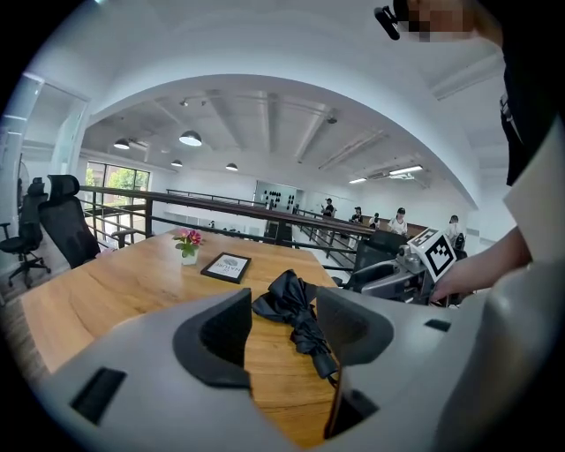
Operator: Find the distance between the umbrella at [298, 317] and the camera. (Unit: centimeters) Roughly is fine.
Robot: Roughly 28 centimeters from the viewpoint.
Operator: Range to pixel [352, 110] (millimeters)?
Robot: 1015 millimeters.
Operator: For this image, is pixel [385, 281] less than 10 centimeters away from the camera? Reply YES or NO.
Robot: NO.
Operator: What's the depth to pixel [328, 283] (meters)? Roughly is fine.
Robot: I'd estimate 0.55 meters.
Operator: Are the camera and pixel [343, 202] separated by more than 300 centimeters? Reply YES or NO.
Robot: YES.
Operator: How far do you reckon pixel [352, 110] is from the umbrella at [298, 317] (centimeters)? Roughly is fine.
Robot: About 169 centimeters, straight-line.
